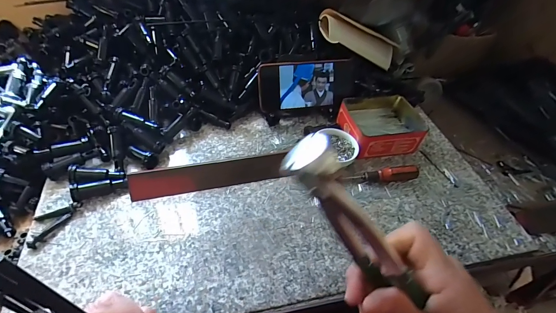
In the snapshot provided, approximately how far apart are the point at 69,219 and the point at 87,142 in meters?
0.115

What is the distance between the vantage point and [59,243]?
33.5 centimetres

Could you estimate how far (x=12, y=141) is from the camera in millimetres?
392

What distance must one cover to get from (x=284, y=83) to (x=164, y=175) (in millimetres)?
243

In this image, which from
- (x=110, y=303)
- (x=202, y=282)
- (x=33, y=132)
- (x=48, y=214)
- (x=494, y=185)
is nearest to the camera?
(x=110, y=303)

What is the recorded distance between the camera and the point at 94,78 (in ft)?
1.549

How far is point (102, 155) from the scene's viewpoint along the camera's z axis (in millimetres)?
418

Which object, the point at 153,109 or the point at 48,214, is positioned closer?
the point at 48,214

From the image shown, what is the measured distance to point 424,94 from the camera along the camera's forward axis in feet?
2.113

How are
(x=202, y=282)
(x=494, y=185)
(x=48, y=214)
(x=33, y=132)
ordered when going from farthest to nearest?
(x=494, y=185) > (x=33, y=132) > (x=48, y=214) > (x=202, y=282)

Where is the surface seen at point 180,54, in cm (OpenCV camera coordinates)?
(-17.1, -17.9, 51.4)

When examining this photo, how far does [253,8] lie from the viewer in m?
0.535

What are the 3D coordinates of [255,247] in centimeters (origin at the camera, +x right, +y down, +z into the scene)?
(-2.7, 11.2, 35.7)

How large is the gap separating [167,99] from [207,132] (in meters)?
0.082

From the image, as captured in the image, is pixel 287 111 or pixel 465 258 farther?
pixel 287 111

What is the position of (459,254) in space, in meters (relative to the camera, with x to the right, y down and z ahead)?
(0.236, 0.128, 0.383)

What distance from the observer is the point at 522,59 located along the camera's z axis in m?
0.659

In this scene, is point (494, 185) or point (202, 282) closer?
point (202, 282)

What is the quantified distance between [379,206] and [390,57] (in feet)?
1.382

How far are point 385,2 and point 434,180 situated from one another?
1.441 ft

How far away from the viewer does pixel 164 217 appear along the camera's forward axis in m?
0.371

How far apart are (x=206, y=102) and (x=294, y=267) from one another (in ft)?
1.027

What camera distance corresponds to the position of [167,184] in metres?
0.407
